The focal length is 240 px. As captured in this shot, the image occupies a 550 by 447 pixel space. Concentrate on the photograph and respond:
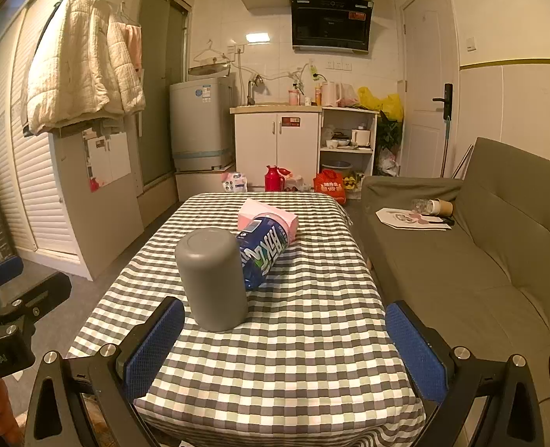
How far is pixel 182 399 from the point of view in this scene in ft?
0.55

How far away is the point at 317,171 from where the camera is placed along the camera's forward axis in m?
1.98

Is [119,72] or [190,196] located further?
[190,196]

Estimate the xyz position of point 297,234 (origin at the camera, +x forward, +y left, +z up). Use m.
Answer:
(0.453, -0.042, -0.021)

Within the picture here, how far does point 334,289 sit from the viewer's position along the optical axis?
12.18 inches

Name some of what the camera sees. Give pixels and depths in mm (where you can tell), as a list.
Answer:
- pink box (253, 209)
- grey sofa (482, 264): 639 mm
- blue wrapped roll (261, 251): 302 mm

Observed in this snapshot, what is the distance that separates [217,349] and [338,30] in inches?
96.49

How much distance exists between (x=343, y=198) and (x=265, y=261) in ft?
5.62

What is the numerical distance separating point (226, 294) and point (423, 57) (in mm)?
2148

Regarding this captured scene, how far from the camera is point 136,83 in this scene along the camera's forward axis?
94.9 cm

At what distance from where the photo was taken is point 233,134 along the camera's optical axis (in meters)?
2.08

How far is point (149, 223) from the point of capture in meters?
1.69

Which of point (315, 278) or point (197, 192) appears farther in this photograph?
point (197, 192)

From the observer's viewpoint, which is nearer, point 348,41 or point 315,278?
point 315,278

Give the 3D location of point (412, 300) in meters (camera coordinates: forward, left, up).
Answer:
(0.551, -0.369, -0.207)

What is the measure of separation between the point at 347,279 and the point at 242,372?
196 millimetres

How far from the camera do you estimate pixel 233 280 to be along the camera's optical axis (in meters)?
0.24

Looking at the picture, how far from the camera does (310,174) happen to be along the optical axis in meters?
1.99
